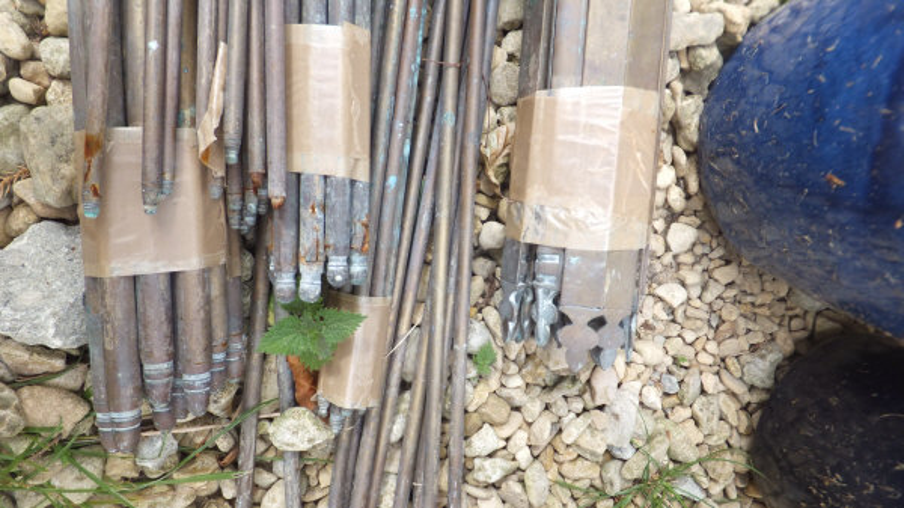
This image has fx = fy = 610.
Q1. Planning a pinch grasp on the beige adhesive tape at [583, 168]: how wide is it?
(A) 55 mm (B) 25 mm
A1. A

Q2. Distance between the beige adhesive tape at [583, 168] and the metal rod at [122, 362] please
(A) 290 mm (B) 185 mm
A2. B

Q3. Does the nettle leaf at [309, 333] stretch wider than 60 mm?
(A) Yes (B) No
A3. B

